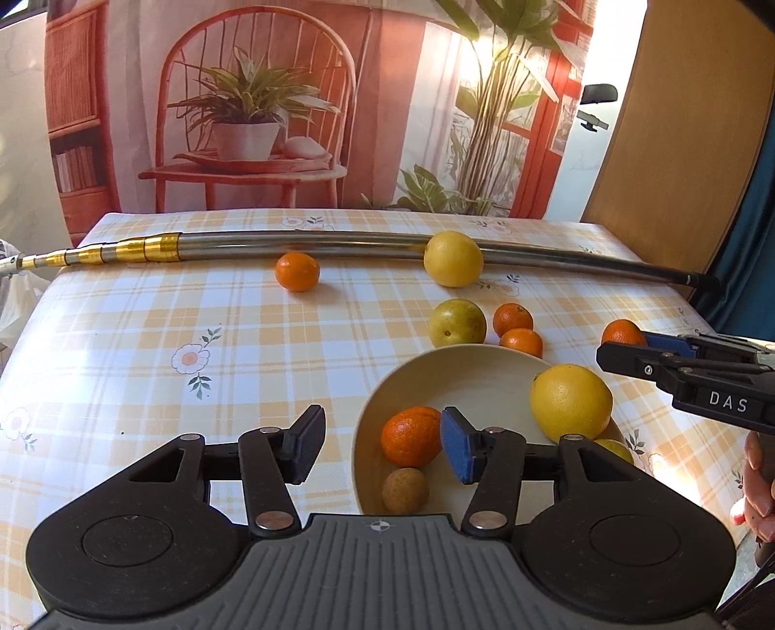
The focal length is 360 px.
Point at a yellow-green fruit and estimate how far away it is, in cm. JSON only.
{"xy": [457, 322], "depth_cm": 26.7}
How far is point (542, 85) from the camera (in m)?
0.60
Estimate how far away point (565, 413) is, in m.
0.21
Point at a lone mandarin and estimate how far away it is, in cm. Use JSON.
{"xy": [297, 272], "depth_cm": 30.8}
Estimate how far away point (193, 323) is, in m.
0.27
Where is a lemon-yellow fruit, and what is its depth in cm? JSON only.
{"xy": [453, 259], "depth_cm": 33.4}
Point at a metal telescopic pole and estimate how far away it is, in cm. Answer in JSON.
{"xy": [301, 242], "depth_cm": 35.2}
